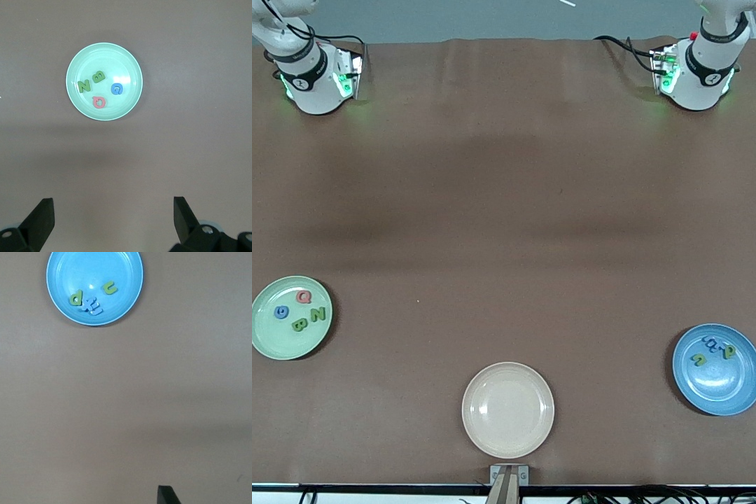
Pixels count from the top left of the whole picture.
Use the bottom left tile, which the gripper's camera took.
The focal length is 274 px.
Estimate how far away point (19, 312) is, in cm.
59.9
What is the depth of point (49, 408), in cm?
62.5
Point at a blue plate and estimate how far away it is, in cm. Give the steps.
Location: (84, 260)
Edges: (46, 276), (143, 276)
Apparent span = 143 - 46 = 97 px
Physical span: about 20.1 cm
Depth = focal length * physical span / apparent span = 274 * 20.1 / 97 = 56.8 cm
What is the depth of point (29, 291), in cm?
59.2
